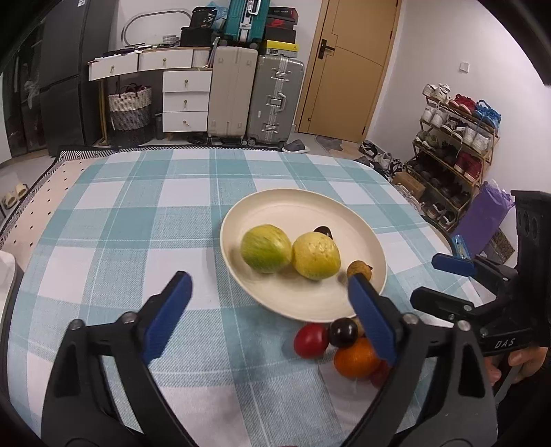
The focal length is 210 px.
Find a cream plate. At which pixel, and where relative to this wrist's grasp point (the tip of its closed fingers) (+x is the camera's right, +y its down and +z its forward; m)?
(296, 210), offset (0.045, -0.044, 0.222)

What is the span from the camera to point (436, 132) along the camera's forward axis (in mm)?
1476

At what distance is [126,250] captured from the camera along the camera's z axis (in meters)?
0.24

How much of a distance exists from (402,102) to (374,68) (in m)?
0.58

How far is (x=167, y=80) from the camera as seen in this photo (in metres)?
1.29

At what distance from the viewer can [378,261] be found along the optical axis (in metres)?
0.27

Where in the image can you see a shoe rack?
(455,138)

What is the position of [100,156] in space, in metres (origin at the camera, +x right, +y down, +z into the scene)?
(-1.448, -0.510, 1.325)

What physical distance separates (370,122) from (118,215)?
317.9 centimetres

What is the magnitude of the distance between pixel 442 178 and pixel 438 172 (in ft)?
0.29

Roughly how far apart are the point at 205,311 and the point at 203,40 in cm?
185.8

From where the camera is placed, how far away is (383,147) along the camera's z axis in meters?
2.50

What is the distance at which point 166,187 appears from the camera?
0.36 m

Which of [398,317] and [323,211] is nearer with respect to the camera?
[398,317]

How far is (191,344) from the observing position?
0.17m

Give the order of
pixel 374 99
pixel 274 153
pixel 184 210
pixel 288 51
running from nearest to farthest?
pixel 184 210, pixel 274 153, pixel 288 51, pixel 374 99

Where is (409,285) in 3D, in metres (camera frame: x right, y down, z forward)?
(0.228, 0.113, 0.276)

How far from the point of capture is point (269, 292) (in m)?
0.23

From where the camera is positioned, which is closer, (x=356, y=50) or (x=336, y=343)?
(x=336, y=343)

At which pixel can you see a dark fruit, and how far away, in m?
(343, 332), 0.163 m
